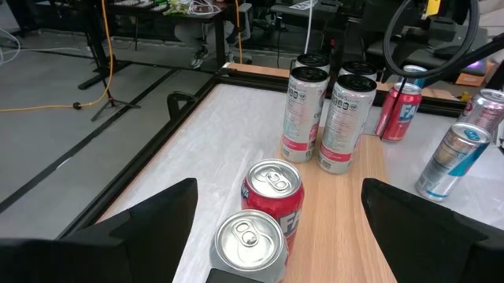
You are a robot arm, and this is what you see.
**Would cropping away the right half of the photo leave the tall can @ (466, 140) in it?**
no

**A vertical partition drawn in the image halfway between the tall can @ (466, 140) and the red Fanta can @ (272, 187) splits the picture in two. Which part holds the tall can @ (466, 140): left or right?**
right

